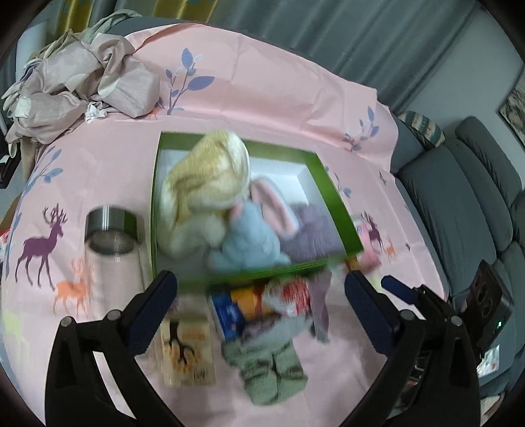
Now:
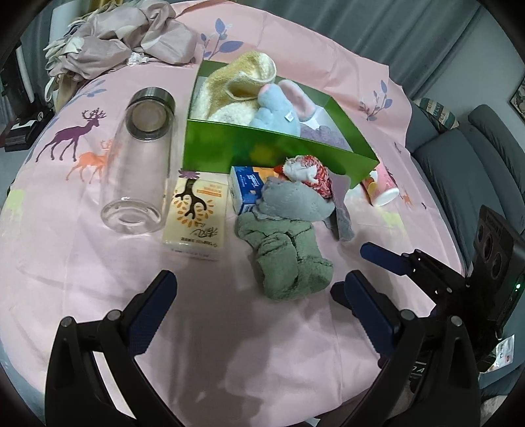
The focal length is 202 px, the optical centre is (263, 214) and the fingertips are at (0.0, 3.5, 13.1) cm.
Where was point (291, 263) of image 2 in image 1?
[271, 387]
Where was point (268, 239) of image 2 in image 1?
[252, 367]
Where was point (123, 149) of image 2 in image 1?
[96, 273]
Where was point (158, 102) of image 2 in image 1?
[117, 232]
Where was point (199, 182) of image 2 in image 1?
[181, 326]
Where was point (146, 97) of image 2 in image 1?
[103, 229]
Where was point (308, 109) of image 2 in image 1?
[289, 225]
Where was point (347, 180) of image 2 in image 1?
[329, 276]
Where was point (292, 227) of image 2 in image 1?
[273, 350]
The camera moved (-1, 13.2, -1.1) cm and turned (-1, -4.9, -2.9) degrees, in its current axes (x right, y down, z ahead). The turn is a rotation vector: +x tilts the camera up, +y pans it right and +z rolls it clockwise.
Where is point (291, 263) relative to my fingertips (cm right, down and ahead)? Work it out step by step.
Match in image 1: (271, 387)
Lens distortion: too large to triangulate
Estimated depth ~ 15.9 cm
Right of the camera = (x - centre x) * depth / focal length = (291 - 263) * 15.9 / 202 = 2.2 cm
Down from the camera = (y - centre y) * depth / focal length = (263 - 214) * 15.9 / 202 = 3.9 cm
Offset = (right, down, depth) - fingertips = (2.2, 3.9, 15.9) - (0.0, 3.5, 13.1) = (2.2, 0.4, 2.8) cm
Between the fingers? no
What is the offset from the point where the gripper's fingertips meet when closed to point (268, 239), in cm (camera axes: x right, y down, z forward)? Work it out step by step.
Match in image 1: (252, 367)
Lens distortion: too large to triangulate
Estimated depth ~ 17.9 cm
Right of the camera = (x - centre x) * depth / focal length = (268 - 263) * 17.9 / 202 = 0.4 cm
Down from the camera = (y - centre y) * depth / focal length = (239 - 214) * 17.9 / 202 = 2.2 cm
Offset = (right, down, depth) - fingertips = (0.4, 2.2, 17.9) - (0.0, 3.5, 13.1) = (0.4, -1.3, 4.8) cm
Between the fingers? no
